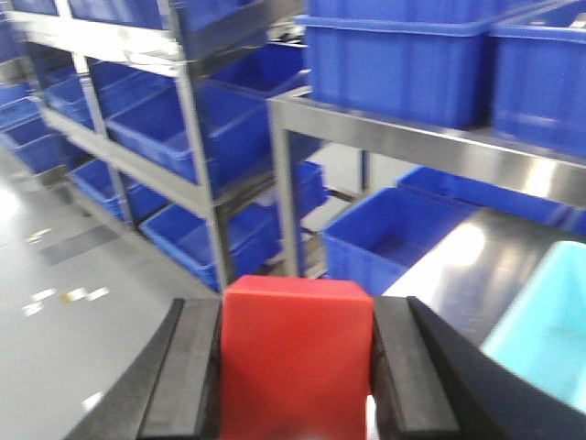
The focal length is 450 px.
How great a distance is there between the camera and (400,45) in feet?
2.39

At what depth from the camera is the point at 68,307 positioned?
67.85 inches

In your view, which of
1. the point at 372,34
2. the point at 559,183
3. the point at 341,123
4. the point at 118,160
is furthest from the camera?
the point at 118,160

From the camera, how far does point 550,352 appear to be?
448mm

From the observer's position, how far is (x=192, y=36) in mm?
998

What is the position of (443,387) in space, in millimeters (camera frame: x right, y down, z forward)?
(27, 33, 82)

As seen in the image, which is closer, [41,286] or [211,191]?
[211,191]

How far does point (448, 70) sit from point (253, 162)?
74.1cm

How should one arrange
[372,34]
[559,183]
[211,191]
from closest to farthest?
[559,183] → [372,34] → [211,191]

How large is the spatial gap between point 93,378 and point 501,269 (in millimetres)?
1308

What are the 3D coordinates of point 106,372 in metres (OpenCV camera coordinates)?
(-0.586, 0.528, 1.430)

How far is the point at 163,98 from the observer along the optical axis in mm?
1596

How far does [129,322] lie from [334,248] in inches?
36.69

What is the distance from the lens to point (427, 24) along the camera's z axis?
679mm

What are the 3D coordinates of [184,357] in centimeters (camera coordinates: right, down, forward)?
(-2.1, 3.0, 8.8)

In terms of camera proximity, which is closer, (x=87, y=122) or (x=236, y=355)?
(x=236, y=355)

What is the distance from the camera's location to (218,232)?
1.28 meters

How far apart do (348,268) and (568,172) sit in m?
0.57

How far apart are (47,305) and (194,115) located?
44.45 inches

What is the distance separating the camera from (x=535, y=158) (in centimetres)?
62.0

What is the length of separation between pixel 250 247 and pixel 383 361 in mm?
1384

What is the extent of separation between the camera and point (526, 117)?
0.66 metres

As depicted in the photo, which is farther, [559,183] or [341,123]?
[341,123]
